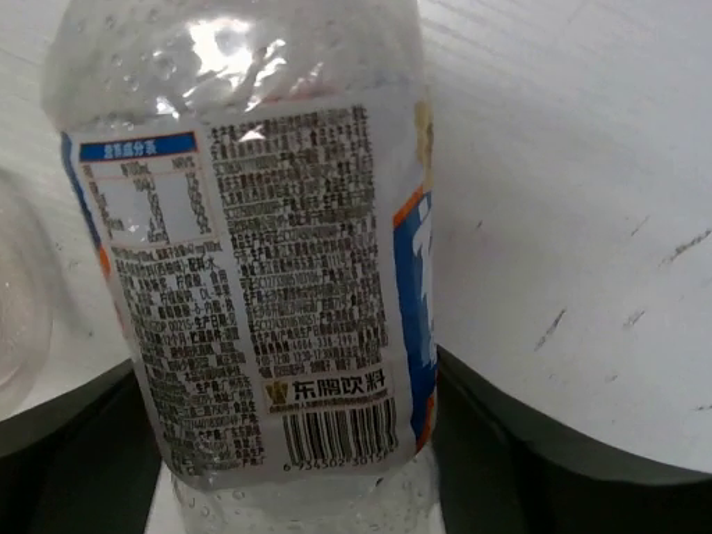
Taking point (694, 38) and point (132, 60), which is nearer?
point (132, 60)

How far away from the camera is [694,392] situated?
0.180 meters

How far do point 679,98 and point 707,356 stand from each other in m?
0.082

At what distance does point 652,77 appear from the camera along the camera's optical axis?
143 mm

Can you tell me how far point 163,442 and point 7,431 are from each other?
29 mm

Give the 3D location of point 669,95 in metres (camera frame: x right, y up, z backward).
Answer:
(0.080, 0.044, -0.145)

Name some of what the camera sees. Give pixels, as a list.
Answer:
- clear blue-labelled bottle [282, 302]

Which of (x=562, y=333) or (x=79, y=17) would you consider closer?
(x=79, y=17)

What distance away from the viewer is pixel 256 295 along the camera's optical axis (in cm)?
9.0

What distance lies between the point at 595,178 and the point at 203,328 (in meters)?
0.114

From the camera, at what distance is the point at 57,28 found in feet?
0.427

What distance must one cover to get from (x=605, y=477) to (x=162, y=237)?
69 mm

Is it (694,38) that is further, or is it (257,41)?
(694,38)

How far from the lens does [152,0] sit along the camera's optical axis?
89mm

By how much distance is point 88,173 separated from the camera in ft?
0.266

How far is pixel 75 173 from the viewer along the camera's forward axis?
3.23 inches

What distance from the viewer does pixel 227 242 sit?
0.086m

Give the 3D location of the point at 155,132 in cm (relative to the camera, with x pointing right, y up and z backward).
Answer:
(-3.0, 2.0, -7.9)
